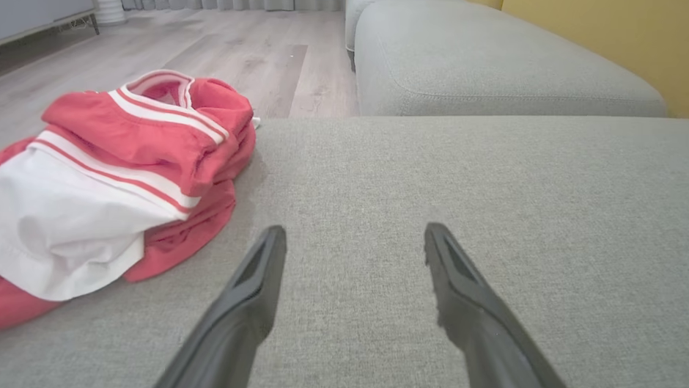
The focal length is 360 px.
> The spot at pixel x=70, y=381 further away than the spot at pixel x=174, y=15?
No
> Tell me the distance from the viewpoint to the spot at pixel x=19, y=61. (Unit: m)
Close to 2.042 m.
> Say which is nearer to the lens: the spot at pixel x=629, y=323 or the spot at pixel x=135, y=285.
The nearer one is the spot at pixel x=629, y=323.
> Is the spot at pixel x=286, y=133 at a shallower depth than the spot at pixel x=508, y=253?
No
